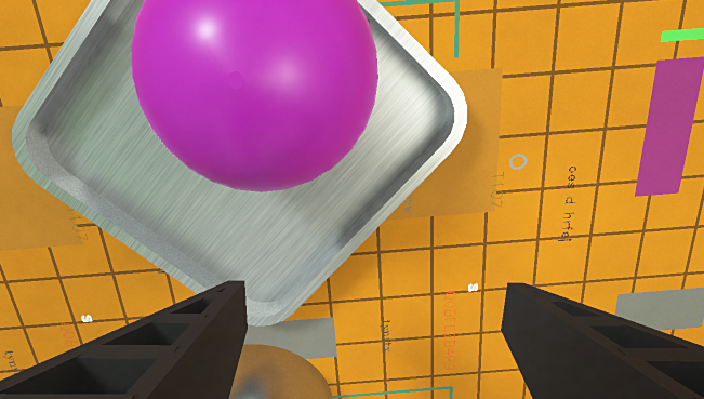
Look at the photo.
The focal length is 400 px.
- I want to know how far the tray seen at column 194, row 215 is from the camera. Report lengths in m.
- 0.162 metres
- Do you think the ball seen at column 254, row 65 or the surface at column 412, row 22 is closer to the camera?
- the ball seen at column 254, row 65
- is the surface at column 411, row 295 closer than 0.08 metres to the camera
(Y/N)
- N
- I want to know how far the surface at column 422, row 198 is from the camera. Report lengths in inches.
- 6.6 inches
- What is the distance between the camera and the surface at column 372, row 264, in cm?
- 17.6 centimetres
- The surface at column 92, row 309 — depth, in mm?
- 176 millimetres
